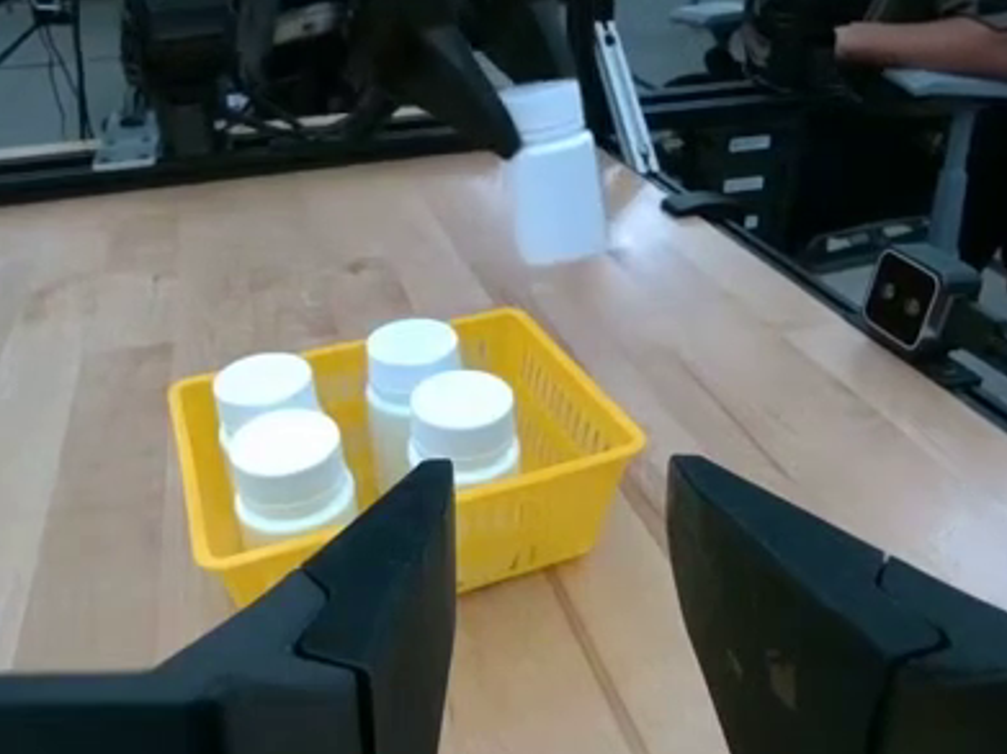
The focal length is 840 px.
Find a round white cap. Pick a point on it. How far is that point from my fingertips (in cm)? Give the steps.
Where the fingertips would meet: pixel (555, 485), depth ≈ 11.0 cm
Round white cap: pixel (462, 405), depth ≈ 27.9 cm
Forward = object depth - fingertip depth = 27.9 - 11.0 = 16.9 cm
Right of the fingertips ≈ -1.5 cm
Down from the fingertips ≈ 0.3 cm
Total distance = √(forward² + right² + down²) = √(16.9² + (-1.5)² + 0.3²) = 17.0 cm
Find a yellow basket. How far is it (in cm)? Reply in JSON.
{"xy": [531, 518], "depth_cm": 28.1}
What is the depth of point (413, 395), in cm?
28.2
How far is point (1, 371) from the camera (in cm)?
44.1
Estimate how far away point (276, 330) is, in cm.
47.1
